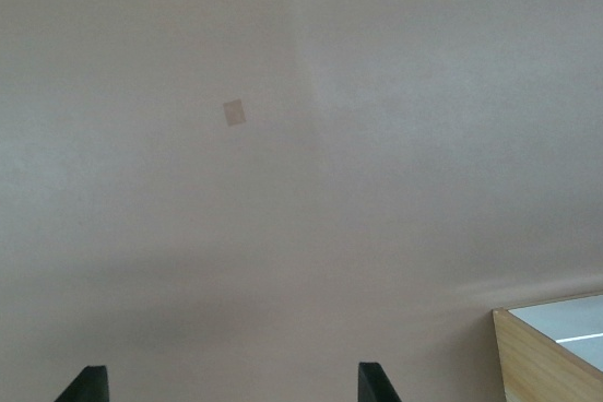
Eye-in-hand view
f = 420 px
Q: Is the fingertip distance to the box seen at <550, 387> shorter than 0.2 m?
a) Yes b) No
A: b
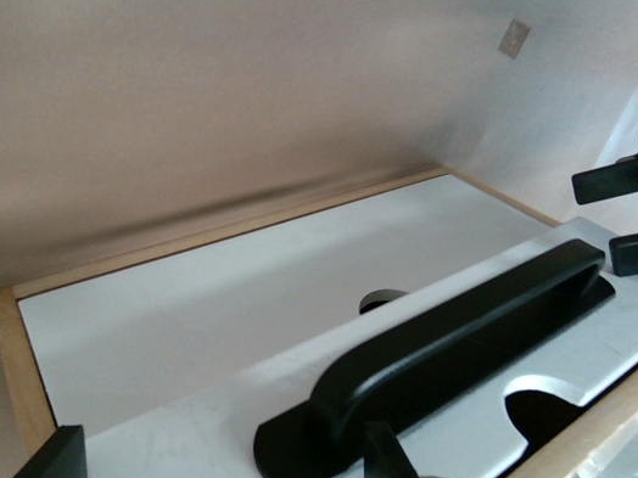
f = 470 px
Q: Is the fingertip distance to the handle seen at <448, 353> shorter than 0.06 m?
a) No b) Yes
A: a
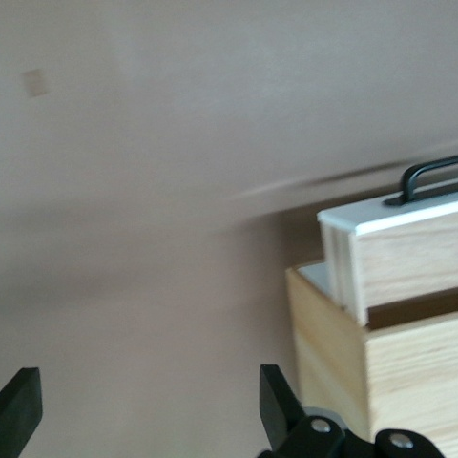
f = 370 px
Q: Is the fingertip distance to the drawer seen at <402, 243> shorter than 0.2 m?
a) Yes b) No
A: b
